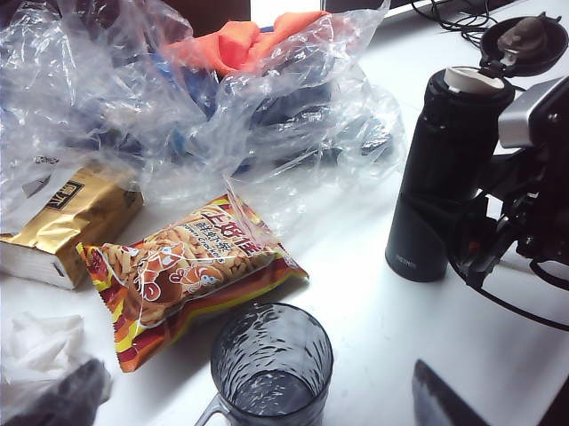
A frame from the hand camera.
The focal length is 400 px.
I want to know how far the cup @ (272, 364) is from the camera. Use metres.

0.319

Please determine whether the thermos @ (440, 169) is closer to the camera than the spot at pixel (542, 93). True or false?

false

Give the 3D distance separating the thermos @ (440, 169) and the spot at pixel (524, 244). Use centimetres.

8.4

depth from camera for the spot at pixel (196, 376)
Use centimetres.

33.8

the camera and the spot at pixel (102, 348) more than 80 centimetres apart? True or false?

false

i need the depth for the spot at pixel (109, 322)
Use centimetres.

37.4

